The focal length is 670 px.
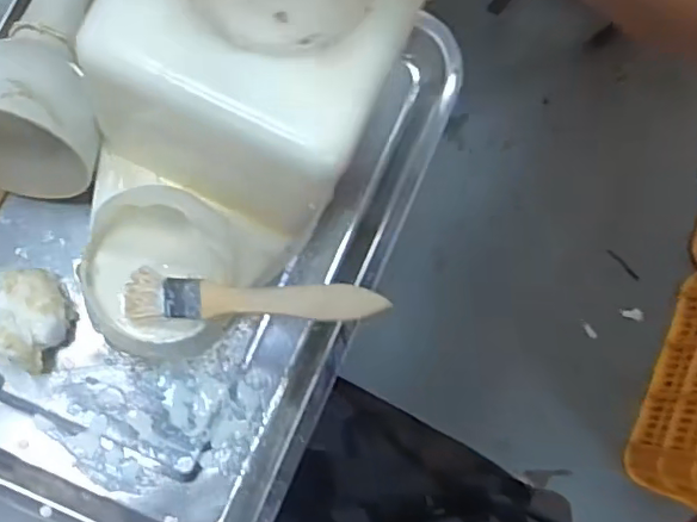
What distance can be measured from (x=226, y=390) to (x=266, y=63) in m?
0.212

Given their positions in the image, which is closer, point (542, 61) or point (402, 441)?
point (402, 441)

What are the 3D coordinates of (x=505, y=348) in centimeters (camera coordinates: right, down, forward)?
(28.5, 16.6, 130.1)

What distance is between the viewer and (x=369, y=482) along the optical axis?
21.52 inches

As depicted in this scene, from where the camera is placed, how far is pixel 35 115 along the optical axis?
1.078 feet

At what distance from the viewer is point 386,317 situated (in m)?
1.300

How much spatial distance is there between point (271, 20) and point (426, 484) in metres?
0.393

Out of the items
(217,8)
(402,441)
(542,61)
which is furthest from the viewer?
(542,61)

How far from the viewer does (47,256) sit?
0.406 meters

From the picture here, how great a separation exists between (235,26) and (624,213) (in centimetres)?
109.5

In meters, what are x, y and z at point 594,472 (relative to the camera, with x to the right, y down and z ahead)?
(0.431, 0.379, 1.257)

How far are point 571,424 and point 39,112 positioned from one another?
3.789ft

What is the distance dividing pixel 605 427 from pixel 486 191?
18.72 inches

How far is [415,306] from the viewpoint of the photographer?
130.7 cm

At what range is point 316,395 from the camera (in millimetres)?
410

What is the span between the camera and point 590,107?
1.247 meters

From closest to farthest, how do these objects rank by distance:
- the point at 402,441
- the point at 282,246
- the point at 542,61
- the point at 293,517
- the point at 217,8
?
1. the point at 217,8
2. the point at 282,246
3. the point at 293,517
4. the point at 402,441
5. the point at 542,61

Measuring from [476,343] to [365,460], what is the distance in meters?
0.776

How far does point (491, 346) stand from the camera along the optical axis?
4.277 feet

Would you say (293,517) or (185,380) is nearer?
(185,380)

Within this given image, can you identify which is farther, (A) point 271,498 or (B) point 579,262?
(B) point 579,262

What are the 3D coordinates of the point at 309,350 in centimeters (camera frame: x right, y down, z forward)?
(-2.5, 5.7, 42.1)

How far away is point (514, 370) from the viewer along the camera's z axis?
1296 mm
